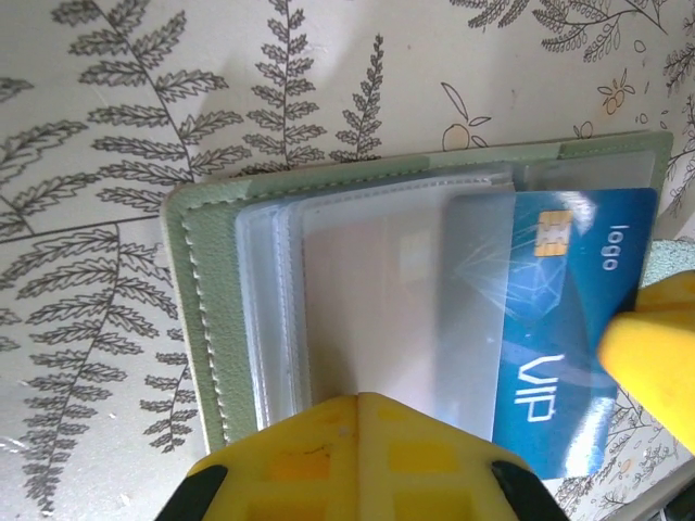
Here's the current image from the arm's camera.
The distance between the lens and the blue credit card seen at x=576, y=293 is 10.5 cm.
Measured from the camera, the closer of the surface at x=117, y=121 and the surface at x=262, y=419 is the surface at x=117, y=121.
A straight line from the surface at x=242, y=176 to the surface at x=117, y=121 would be 2.2 cm long.
